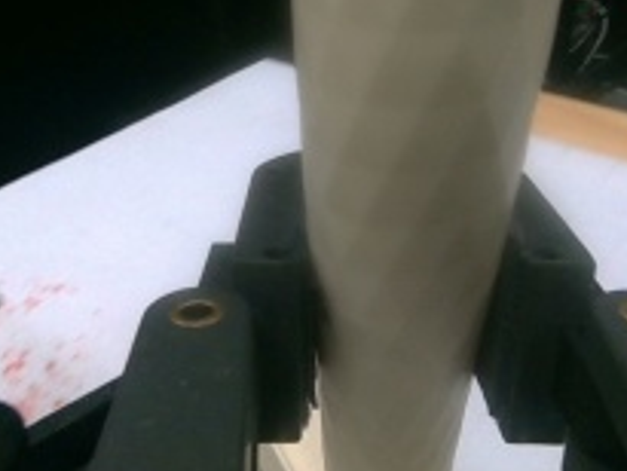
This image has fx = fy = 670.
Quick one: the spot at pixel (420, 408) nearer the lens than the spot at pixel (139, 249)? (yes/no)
yes
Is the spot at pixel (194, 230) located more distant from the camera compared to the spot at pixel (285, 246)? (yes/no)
yes
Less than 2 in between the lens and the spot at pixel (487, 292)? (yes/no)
no
